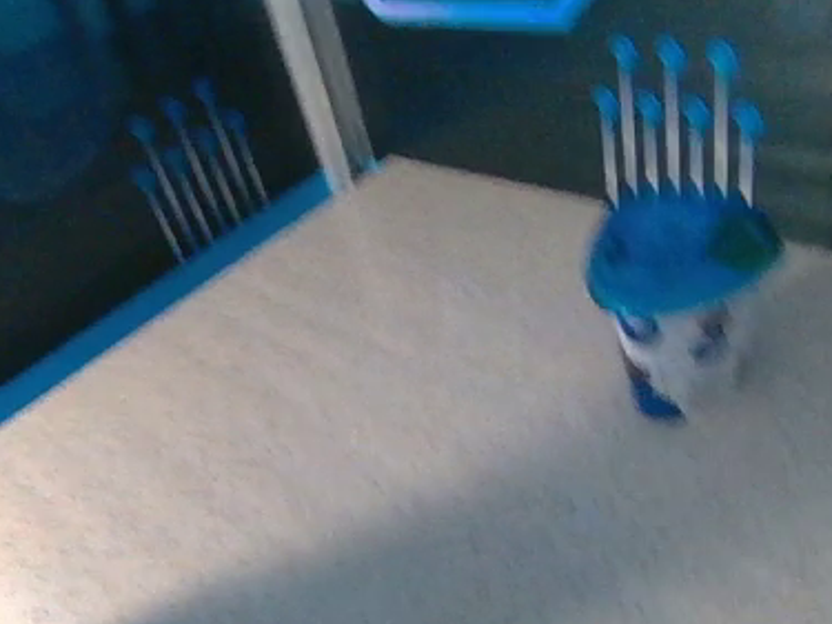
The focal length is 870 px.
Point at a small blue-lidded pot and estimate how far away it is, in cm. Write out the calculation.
Position in the image: (677, 267)
Edges: (635, 398), (706, 195)
Apparent size = √((706 − 635)² + (398 − 195)²) = 215 px
Actual size ≈ 11.7 cm
Depth = focal length × actual size / apparent size = 870 × 11.7 / 215 = 47.3 cm
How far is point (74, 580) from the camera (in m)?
0.56
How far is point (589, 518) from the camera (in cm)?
47.0
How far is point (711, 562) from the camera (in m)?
0.43
